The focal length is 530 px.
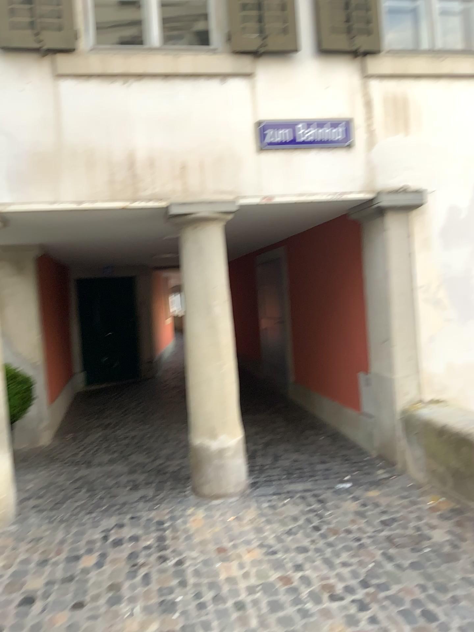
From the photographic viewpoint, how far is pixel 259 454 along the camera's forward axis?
4910 millimetres

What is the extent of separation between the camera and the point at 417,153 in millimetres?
4270

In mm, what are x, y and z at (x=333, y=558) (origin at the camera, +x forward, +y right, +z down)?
(3043, 550, 1408)

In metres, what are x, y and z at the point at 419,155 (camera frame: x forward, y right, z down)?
(4.27, 1.47, -1.29)

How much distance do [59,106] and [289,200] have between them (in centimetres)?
180

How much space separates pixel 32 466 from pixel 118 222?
242 cm

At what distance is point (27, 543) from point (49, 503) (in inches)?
24.4

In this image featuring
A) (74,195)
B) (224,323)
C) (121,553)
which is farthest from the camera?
(224,323)

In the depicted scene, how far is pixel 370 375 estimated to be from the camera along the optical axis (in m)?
4.55

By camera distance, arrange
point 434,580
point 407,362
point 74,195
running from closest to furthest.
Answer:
1. point 434,580
2. point 74,195
3. point 407,362

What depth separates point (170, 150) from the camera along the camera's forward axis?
3883mm

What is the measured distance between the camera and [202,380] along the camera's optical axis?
13.1ft

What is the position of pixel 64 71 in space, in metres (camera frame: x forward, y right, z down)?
(3.72, -1.23, -1.71)

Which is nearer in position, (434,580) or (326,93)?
(434,580)

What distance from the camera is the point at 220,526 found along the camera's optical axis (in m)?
3.52

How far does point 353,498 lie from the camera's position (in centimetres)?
384

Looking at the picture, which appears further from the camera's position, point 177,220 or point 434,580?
point 177,220

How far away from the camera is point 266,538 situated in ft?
10.9

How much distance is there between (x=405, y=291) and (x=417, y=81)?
170cm

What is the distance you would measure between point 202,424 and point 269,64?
2.79 metres

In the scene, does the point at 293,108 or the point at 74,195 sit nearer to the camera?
the point at 74,195

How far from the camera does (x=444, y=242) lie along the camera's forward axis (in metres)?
4.25

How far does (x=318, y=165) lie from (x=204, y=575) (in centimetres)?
299
